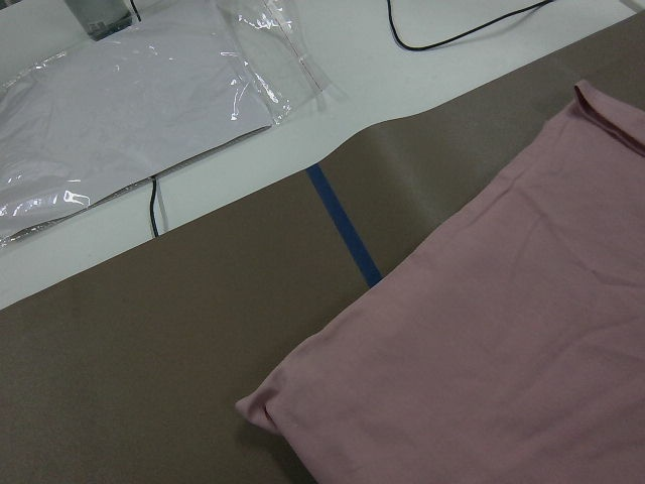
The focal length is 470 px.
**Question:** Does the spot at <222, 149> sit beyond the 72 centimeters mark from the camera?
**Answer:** No

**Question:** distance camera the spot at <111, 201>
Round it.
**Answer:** 0.40 meters from the camera.

